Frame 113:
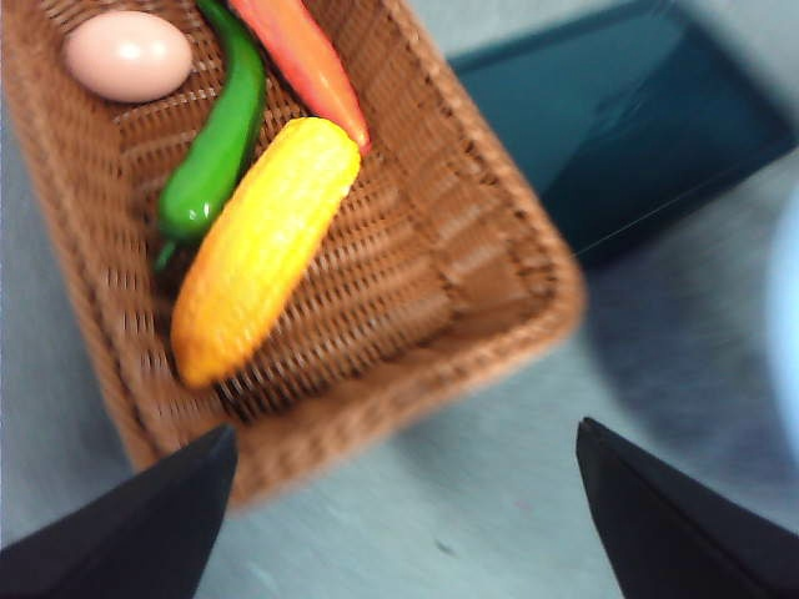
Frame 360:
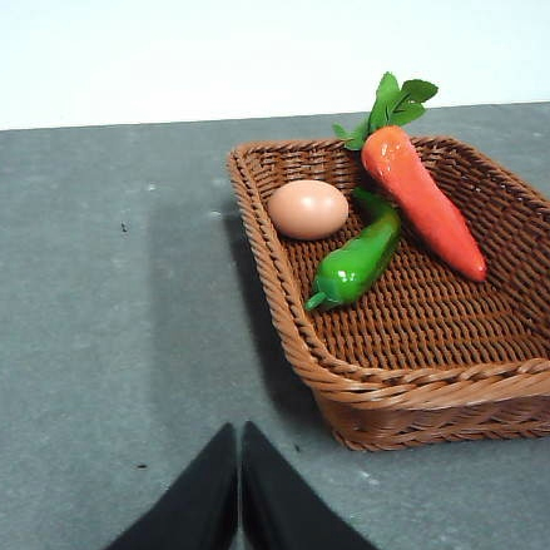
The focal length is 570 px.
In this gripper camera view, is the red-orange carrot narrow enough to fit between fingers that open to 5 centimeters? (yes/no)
Yes.
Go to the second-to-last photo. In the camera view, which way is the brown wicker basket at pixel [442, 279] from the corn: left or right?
Right.
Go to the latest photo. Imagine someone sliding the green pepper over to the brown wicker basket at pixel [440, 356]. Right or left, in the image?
Right.
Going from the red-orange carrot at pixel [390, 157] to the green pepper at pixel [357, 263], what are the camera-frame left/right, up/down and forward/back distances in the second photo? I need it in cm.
4.0 centimeters to the left; 8.3 centimeters down; 7.7 centimeters back.
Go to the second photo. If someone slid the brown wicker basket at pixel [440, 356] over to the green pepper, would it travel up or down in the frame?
Up.
